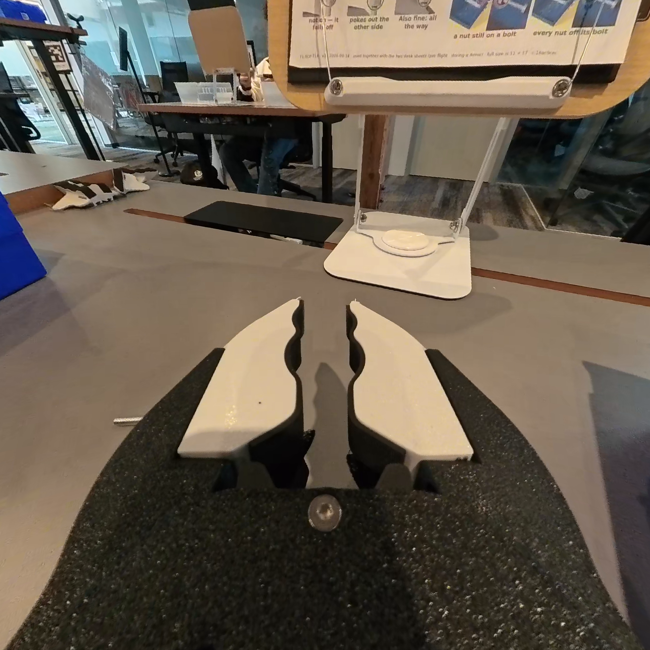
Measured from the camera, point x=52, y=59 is 2.20 m away.
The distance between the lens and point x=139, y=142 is 4.41 m.
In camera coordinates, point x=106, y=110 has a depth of 2.35 m.
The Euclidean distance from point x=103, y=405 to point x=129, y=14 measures 5.44 m.
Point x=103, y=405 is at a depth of 0.19 m.
